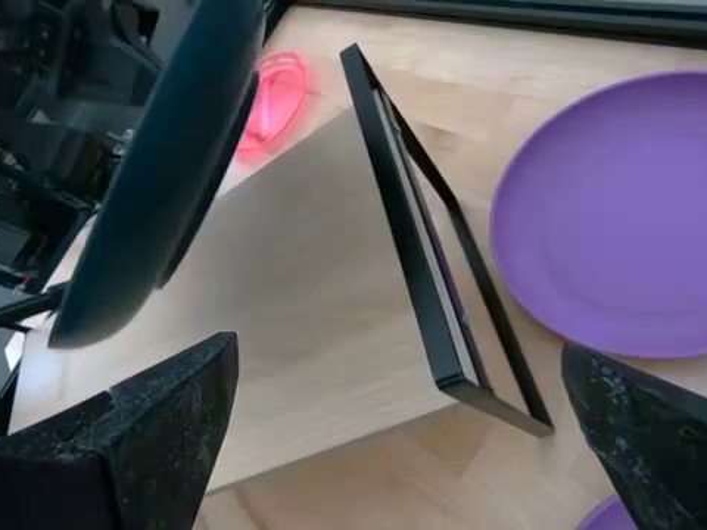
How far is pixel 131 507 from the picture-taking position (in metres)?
0.066

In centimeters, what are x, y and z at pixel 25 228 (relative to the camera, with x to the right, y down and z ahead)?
(-170.3, -18.7, 243.0)

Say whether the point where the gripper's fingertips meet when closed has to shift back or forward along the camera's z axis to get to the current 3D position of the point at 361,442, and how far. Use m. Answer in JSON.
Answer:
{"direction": "forward", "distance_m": 0.107}

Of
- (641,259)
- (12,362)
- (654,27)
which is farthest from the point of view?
(12,362)

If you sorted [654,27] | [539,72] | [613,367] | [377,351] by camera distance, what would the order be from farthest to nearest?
1. [539,72]
2. [654,27]
3. [377,351]
4. [613,367]

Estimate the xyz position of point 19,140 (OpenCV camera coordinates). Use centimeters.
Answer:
(-39.3, -14.6, 55.0)

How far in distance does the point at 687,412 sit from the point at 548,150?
312mm

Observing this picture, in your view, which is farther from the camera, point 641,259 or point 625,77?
point 625,77

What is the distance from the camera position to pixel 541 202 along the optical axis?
1.139 ft

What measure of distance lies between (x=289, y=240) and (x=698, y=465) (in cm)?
23.3

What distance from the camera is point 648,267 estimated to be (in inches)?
11.67

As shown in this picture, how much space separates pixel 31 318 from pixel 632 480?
0.762 metres

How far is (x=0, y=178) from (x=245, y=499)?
2535mm

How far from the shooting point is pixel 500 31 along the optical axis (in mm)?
435

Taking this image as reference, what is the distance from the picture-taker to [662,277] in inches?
11.42

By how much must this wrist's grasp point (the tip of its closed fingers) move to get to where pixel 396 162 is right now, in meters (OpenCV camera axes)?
(0.012, -0.067, 0.117)

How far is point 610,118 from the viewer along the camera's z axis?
13.21 inches

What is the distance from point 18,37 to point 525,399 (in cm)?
36.3

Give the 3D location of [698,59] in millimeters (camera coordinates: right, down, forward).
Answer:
(235, -140, 327)

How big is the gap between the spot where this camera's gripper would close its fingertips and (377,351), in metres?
0.115

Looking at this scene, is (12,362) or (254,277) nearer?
(254,277)

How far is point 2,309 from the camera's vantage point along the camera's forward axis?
607 mm

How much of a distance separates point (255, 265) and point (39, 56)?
0.166 m

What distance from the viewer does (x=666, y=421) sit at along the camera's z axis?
0.247 feet

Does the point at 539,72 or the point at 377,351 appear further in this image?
the point at 539,72

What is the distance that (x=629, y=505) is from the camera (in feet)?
0.279

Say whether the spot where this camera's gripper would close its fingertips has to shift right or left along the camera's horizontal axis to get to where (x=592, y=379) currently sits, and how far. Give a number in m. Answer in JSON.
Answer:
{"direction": "right", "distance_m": 0.038}
